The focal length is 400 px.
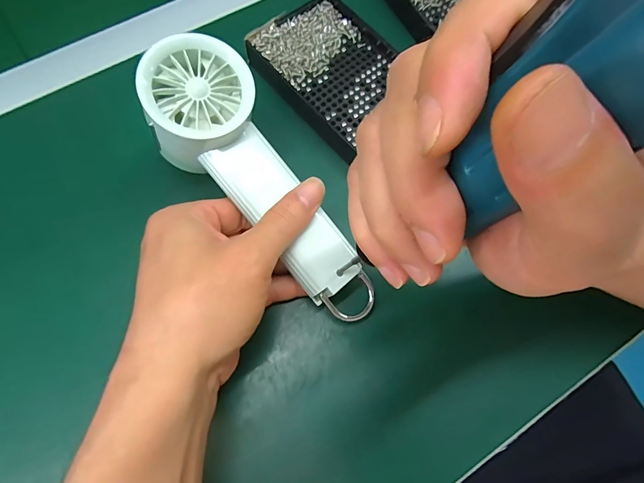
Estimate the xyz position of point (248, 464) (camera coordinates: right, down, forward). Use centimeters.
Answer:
(-4.5, 13.5, 24.2)

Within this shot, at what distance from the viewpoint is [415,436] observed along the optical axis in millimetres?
250

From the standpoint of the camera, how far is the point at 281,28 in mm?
324

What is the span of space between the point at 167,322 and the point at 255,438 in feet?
0.360

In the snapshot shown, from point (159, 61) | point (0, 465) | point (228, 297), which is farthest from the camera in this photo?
point (0, 465)

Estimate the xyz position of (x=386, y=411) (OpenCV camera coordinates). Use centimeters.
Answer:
(4.1, 10.8, 25.5)

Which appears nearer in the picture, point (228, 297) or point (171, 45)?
point (228, 297)

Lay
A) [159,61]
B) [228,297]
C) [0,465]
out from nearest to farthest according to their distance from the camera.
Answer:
[228,297], [159,61], [0,465]

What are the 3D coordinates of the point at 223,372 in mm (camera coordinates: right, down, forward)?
(-52, 70, 213)

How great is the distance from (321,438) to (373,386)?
4.5 centimetres

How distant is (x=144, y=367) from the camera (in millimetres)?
177

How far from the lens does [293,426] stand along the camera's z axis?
0.809 ft

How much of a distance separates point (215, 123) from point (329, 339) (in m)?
0.153

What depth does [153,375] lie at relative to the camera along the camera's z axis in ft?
0.577

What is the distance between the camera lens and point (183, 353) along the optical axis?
0.181 m

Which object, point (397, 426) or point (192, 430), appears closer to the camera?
point (192, 430)

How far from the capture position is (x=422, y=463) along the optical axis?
24.4 centimetres

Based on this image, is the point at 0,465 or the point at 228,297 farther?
the point at 0,465

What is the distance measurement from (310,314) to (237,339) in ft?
0.279

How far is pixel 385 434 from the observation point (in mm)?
249

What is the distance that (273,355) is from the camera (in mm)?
261

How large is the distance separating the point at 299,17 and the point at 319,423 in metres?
0.309

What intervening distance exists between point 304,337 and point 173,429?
0.104m
